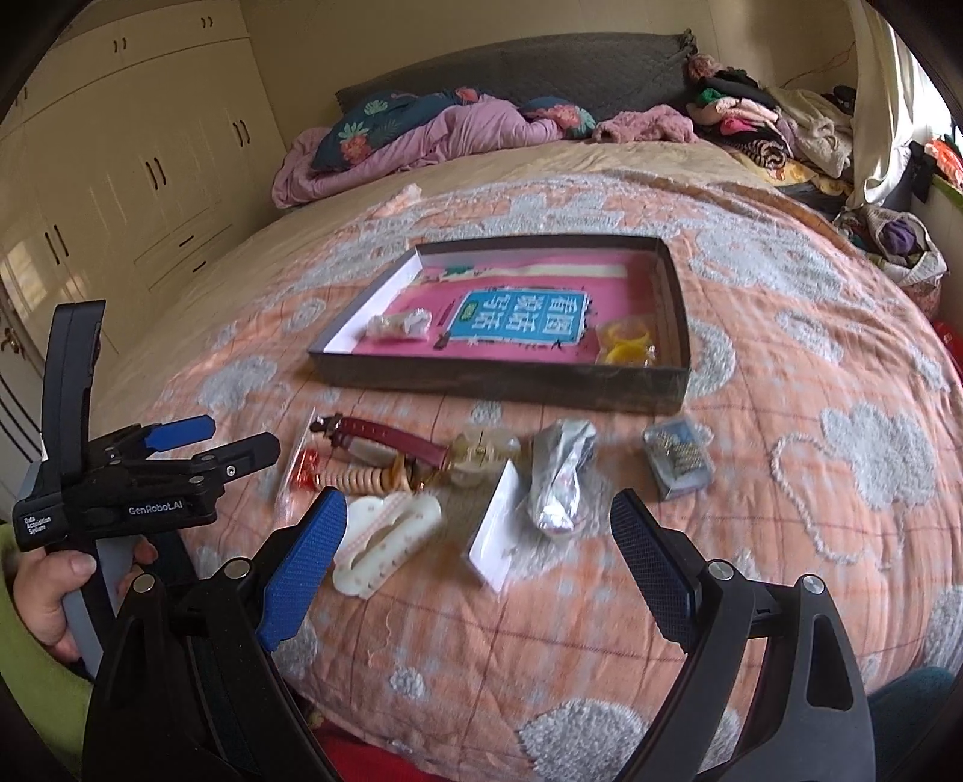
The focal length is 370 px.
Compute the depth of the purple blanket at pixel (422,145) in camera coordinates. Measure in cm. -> 129.0 cm
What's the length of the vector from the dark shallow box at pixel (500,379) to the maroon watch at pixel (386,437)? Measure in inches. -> 3.3 in
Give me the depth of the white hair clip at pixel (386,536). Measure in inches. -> 7.4 in
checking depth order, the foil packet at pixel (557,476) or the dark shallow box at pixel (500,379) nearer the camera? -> the foil packet
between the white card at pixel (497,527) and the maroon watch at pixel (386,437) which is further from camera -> the maroon watch
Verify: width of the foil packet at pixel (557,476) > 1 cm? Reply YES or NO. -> YES
